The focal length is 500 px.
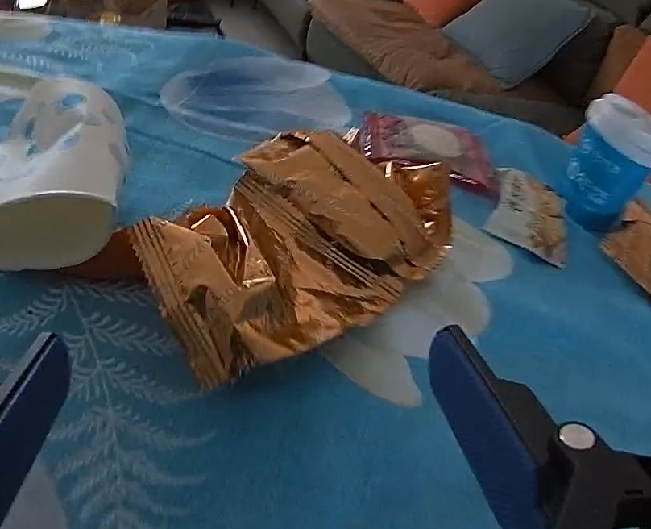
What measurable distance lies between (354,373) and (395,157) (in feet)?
0.472

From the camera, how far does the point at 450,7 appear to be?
1.510 meters

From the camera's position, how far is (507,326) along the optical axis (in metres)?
0.220

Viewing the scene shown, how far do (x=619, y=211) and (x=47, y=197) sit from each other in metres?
0.323

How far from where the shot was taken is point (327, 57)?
153.2cm

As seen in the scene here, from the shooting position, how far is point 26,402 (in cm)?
8.1

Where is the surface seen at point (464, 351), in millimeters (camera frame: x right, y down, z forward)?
(30, 19, 104)

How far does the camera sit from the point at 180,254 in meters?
0.157

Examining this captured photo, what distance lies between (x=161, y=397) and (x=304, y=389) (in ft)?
0.167

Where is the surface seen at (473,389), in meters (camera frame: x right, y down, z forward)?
(0.031, 0.026, 0.096)

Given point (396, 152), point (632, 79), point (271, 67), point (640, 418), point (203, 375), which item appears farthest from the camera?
point (632, 79)

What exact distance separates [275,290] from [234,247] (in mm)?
24

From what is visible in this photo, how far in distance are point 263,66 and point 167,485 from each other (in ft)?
0.910

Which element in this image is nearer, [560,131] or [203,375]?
[203,375]

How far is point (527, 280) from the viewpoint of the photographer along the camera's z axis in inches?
9.64

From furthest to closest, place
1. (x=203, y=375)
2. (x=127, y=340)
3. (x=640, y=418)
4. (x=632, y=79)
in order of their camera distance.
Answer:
(x=632, y=79)
(x=640, y=418)
(x=127, y=340)
(x=203, y=375)

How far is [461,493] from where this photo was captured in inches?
6.35

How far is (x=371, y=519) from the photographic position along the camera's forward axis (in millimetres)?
149

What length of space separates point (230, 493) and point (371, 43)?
4.392ft

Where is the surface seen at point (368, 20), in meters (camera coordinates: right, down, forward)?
(0.153, -0.741, 1.394)

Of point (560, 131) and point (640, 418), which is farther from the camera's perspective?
point (560, 131)

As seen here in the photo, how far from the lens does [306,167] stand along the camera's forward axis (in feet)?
0.735

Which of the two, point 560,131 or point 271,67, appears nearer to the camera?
point 271,67
